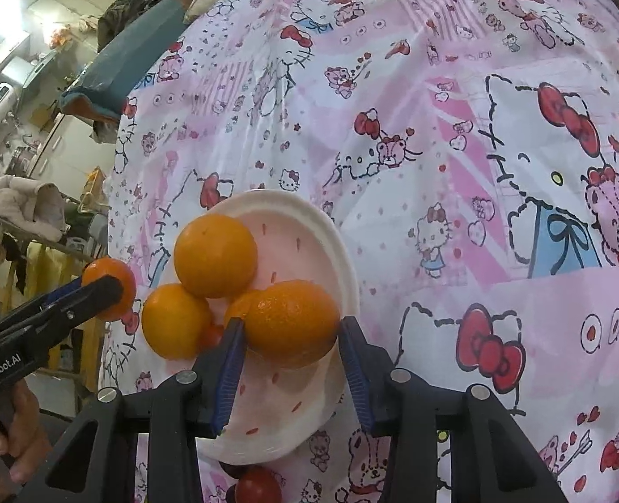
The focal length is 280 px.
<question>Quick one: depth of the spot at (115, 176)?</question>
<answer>approximately 36.0 centimetres</answer>
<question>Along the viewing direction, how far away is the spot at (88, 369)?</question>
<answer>approximately 101.2 centimetres</answer>
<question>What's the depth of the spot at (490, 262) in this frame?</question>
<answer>approximately 11.9 centimetres</answer>
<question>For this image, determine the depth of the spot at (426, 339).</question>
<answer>approximately 12.2 centimetres</answer>
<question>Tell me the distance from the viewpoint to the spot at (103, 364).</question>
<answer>approximately 25.9 centimetres</answer>
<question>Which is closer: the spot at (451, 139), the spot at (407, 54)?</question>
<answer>the spot at (451, 139)</answer>
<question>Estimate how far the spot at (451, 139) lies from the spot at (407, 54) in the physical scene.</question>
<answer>approximately 9.7 centimetres</answer>
